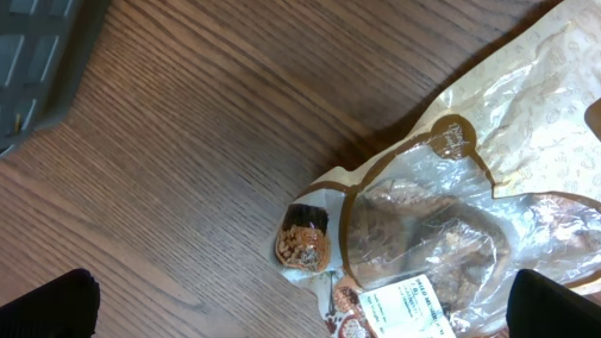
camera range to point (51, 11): 17.4cm
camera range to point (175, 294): 27.1cm
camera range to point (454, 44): 19.8cm
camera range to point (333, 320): 22.3cm
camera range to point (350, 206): 20.3cm
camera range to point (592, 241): 18.3cm
